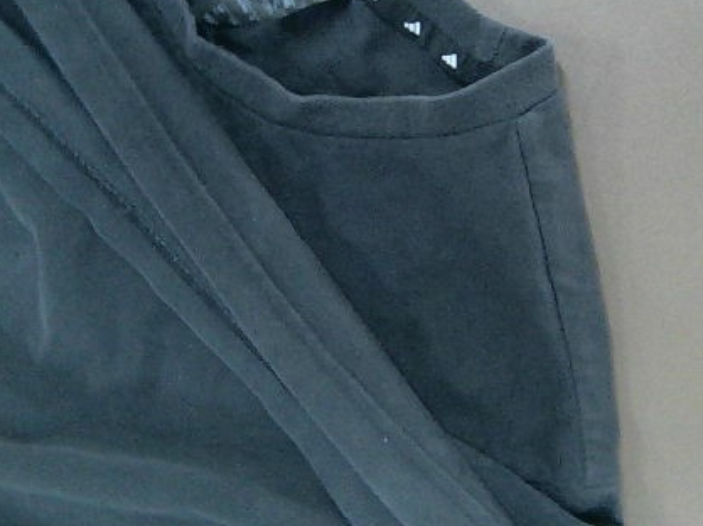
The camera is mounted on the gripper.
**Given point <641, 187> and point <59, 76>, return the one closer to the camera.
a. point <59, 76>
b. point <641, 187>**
b

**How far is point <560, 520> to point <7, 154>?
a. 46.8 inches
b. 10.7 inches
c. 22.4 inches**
b

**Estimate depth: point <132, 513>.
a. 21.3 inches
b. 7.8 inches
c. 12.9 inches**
c

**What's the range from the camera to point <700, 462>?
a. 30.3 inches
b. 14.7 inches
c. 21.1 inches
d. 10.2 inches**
d

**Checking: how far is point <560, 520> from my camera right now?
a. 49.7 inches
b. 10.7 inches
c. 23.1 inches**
b

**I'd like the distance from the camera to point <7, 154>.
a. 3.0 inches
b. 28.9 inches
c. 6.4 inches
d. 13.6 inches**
d

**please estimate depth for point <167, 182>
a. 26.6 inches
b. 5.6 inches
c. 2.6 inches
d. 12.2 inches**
d

